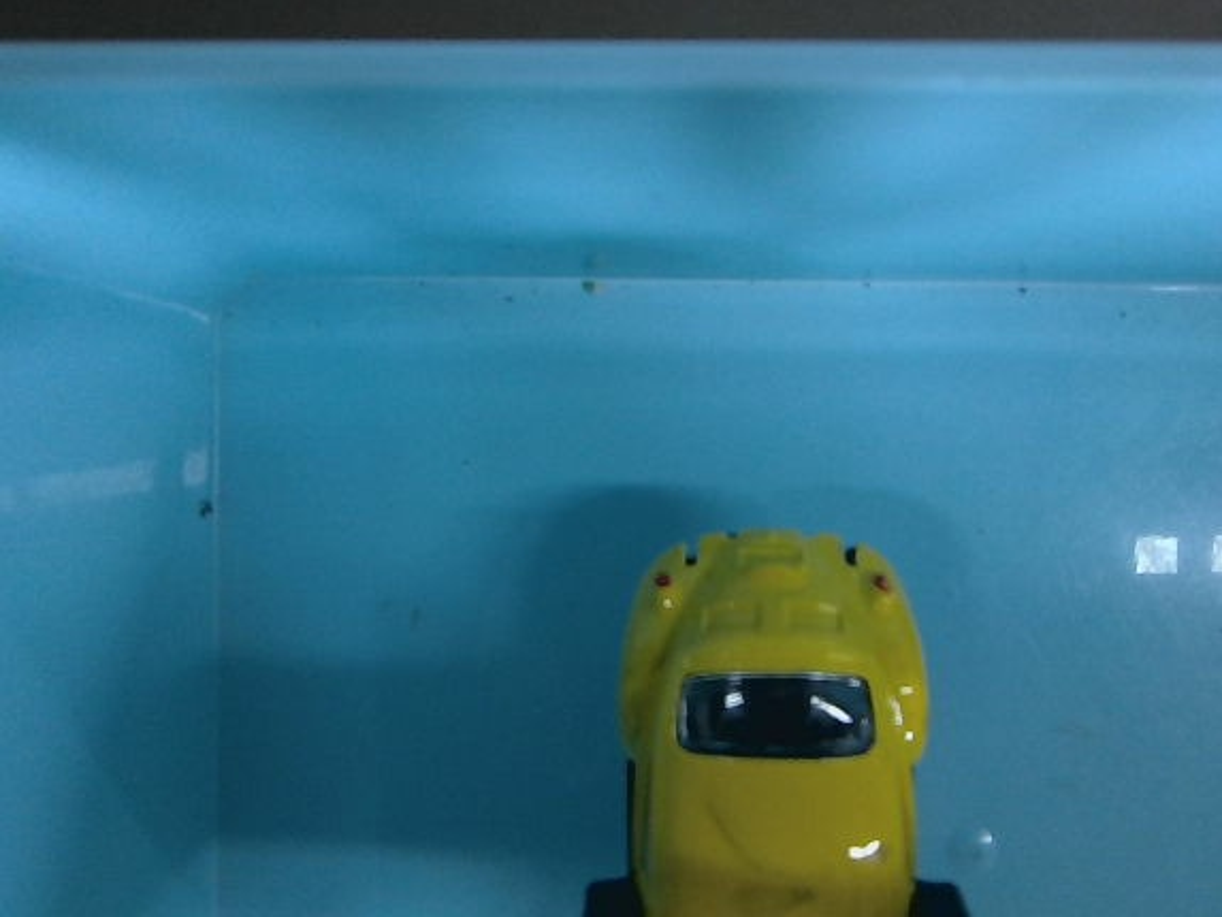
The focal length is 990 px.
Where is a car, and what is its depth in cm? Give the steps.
Position in the image: (775, 683)
Edges: (621, 724), (926, 724)
Size in the image = 926 - 621 = 305 px
Physical size ≈ 4.2 cm
Depth = focal length * physical size / size in the image = 990 * 4.2 / 305 = 13.6 cm
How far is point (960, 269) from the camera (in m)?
0.182
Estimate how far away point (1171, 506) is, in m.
0.191
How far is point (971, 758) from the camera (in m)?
0.194
